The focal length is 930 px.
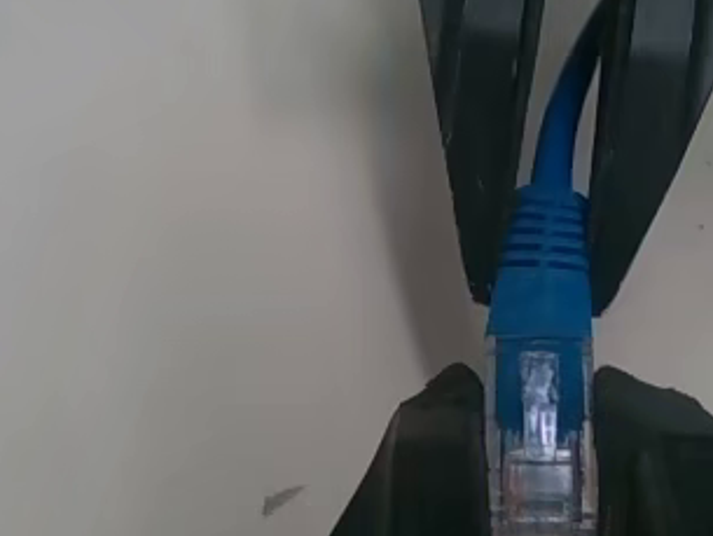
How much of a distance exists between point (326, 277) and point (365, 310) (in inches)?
0.40

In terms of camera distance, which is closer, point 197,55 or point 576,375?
point 576,375

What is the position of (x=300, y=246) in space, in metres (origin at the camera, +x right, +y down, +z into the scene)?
(-0.009, -0.003, 0.162)

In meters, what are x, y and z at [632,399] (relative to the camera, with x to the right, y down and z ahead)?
(0.027, 0.013, 0.087)

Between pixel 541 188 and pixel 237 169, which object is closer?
pixel 541 188

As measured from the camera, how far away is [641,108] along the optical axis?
3.90 inches

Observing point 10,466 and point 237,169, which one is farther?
point 237,169

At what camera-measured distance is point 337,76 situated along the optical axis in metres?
0.185

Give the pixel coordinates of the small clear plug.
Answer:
(543, 441)

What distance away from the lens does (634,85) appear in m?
0.099

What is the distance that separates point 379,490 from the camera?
0.244 ft

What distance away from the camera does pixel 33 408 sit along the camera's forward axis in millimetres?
153

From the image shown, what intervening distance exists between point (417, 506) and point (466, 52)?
5.3 centimetres

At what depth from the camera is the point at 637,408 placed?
0.274 ft

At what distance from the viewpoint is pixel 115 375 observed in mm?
154

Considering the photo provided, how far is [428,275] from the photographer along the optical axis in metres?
0.153

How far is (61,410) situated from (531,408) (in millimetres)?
88
